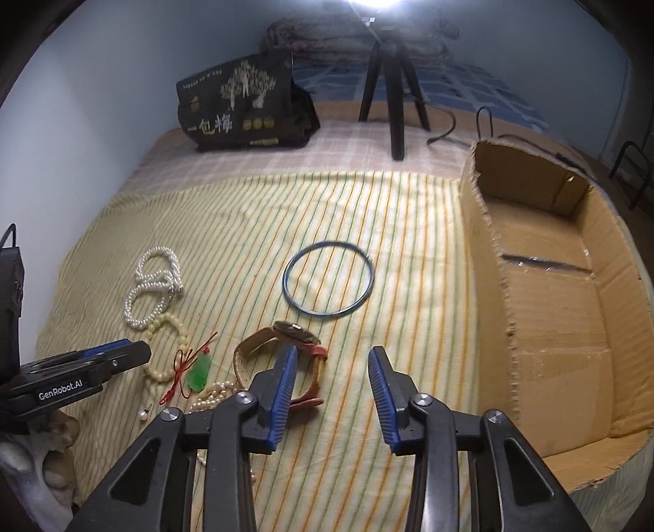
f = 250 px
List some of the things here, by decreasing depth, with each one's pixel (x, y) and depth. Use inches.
1. black bag: [255, 100], 10.3 in
2. pearl necklace: [169, 283], 8.3 in
3. green jade pendant: [196, 377], 6.4 in
4. pearl necklace: [212, 395], 6.1 in
5. red strap wristwatch: [306, 343], 5.9 in

